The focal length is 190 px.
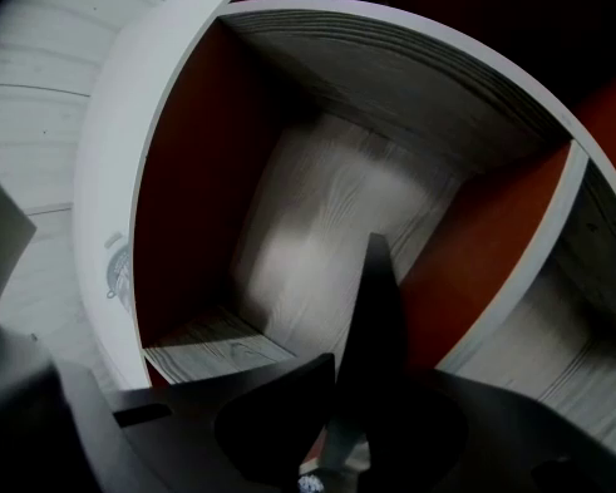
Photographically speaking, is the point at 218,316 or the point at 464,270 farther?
the point at 218,316

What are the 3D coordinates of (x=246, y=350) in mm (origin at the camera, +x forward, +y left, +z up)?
(230, 86, -135)

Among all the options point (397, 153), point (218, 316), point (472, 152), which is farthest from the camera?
point (218, 316)

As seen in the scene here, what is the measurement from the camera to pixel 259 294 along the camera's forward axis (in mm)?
256

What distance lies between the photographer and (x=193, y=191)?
16.1cm

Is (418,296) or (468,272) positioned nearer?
(468,272)

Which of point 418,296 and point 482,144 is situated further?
point 418,296

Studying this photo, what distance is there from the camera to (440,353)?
0.211 feet

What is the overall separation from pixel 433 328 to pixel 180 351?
25.5 centimetres

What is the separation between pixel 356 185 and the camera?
189 millimetres

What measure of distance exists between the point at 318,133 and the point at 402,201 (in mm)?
117

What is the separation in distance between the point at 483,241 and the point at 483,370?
22.6 centimetres

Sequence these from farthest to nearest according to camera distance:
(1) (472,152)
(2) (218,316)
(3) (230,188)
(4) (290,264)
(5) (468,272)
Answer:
(2) (218,316)
(4) (290,264)
(3) (230,188)
(1) (472,152)
(5) (468,272)

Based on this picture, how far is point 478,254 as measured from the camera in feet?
0.237

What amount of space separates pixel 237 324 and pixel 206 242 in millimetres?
131

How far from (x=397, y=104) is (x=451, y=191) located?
0.333 ft

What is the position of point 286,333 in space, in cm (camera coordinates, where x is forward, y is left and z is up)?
(25.0, 3.3, -11.9)

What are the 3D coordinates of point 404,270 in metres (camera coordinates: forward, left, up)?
(0.179, -0.100, -0.024)

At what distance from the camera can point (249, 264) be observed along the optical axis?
25.5 centimetres

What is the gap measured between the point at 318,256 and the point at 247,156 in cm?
13.3

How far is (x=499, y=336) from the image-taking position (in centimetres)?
13.9

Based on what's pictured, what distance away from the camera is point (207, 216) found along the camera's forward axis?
191 mm

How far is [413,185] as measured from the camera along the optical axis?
0.545 ft
